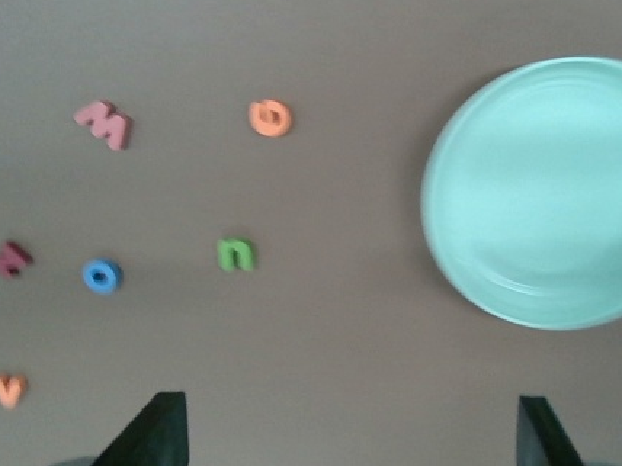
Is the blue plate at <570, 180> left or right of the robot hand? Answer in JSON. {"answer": "right"}
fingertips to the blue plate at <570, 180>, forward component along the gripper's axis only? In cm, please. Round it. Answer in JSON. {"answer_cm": 25}
